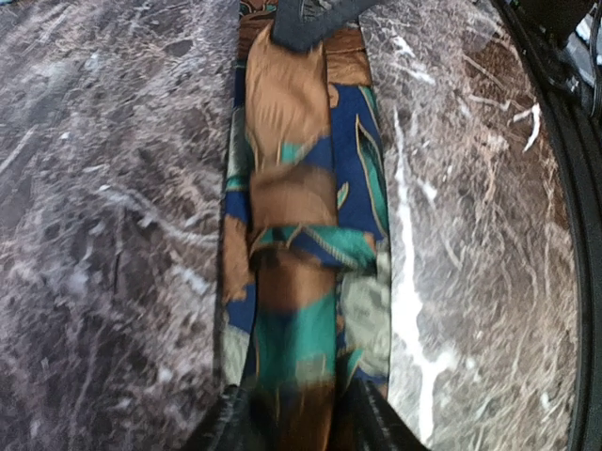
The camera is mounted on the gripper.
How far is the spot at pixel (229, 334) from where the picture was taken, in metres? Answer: 0.106 metres
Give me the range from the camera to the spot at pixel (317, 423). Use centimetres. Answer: 9.1 centimetres
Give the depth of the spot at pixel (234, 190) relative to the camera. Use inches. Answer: 4.8 inches
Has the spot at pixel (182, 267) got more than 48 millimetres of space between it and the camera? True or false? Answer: true
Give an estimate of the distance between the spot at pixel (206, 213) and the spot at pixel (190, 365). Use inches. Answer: 2.3 inches
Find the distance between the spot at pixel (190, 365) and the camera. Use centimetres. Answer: 10.5 centimetres
